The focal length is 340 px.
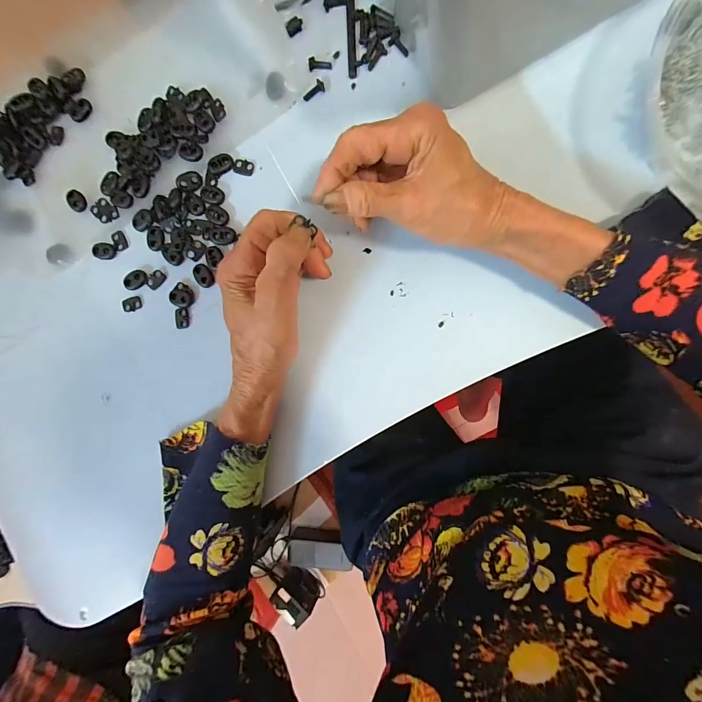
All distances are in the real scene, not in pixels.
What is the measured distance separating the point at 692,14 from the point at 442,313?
0.253 m

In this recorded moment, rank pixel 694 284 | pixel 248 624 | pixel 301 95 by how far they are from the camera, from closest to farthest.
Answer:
pixel 694 284, pixel 248 624, pixel 301 95

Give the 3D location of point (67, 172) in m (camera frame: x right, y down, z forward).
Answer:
(-0.263, -0.166, 0.316)

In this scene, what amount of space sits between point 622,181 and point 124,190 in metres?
0.398

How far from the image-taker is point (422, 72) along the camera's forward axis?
0.886ft

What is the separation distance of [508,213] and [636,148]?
0.131m

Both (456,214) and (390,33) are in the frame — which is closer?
(456,214)

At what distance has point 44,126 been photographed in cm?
31.8

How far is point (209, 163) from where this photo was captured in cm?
29.4

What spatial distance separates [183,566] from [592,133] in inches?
17.16

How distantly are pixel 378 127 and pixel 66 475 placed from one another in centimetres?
47.3

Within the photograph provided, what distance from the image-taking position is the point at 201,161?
0.292m

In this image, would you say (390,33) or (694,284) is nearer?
(694,284)

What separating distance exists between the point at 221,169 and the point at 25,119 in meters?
0.195

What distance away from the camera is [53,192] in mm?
317

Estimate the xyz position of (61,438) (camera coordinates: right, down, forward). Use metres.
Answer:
(-0.318, 0.096, 0.373)

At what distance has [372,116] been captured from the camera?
28.2cm

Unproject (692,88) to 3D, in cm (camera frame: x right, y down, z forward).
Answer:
(23.4, -18.0, 23.3)

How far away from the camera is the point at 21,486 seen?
339 mm

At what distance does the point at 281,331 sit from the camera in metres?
0.226

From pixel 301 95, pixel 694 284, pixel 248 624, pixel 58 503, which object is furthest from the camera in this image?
pixel 58 503

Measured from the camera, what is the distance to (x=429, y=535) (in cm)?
35.0
